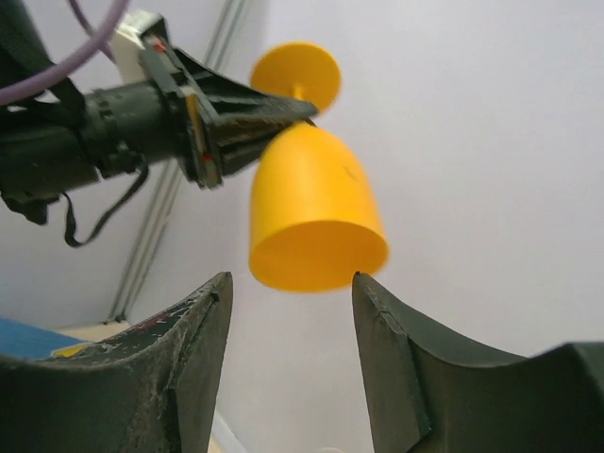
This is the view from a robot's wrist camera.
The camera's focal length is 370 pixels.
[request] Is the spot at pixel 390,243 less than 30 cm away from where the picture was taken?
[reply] no
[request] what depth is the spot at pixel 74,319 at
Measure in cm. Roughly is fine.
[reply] Close to 77 cm.
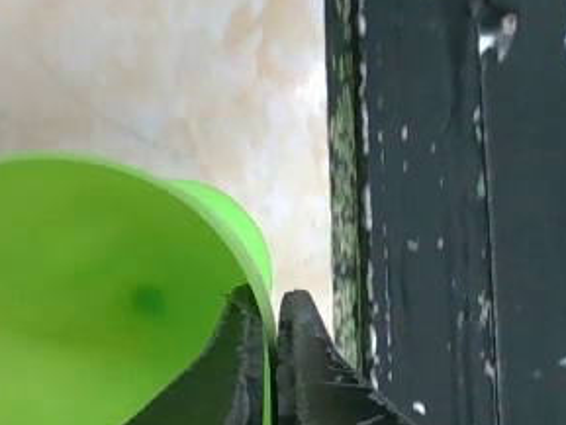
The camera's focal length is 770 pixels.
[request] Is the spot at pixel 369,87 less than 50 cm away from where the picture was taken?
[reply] yes
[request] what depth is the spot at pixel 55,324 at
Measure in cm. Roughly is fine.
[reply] Close to 16 cm.
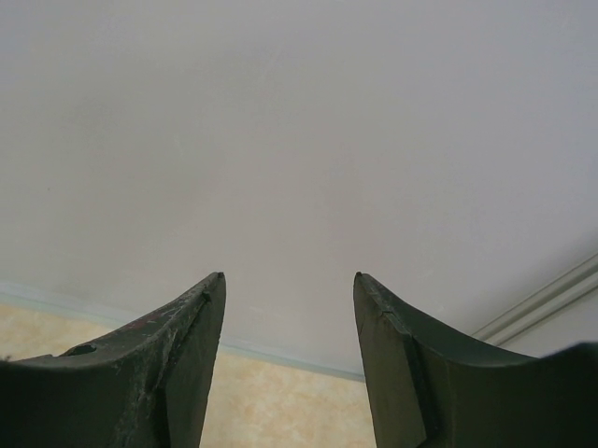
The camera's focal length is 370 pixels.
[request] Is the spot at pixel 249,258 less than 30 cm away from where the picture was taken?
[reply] no
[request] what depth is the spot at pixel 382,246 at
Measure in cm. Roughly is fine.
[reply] Close to 47 cm.
